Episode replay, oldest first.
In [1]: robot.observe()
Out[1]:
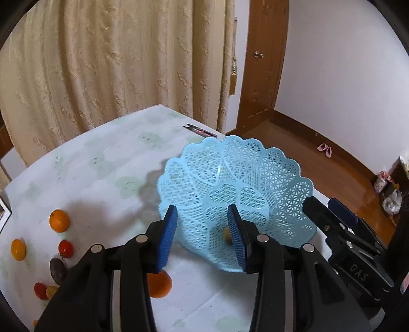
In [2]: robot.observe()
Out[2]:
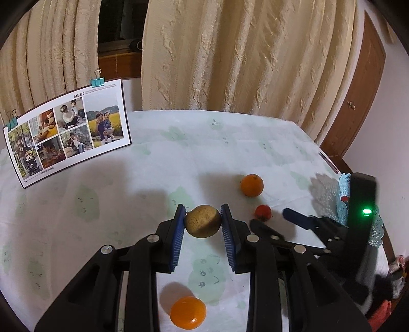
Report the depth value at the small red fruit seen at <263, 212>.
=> Approx. 8.5 inches
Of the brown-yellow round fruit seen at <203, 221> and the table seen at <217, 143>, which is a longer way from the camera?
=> The table
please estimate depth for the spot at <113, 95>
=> Approx. 9.5 inches
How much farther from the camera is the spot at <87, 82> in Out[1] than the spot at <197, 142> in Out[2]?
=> 4.1 inches
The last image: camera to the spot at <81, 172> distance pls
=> Approx. 9.1 inches
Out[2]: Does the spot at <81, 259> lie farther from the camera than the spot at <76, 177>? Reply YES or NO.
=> NO
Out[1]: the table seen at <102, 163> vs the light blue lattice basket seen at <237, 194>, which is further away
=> The table
